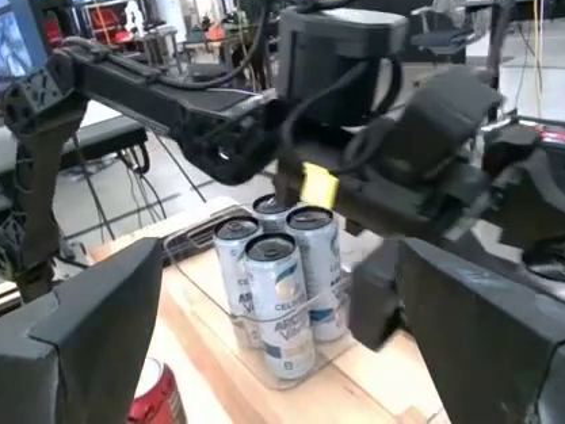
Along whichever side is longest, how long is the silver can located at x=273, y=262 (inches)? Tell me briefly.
Roughly 6.4in at its longest.
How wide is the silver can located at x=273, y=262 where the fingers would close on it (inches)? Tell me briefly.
roughly 2.2in
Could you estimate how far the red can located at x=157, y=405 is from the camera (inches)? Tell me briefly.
That's 14.0in.
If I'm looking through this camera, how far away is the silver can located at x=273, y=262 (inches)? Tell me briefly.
Looks like 17.0in.
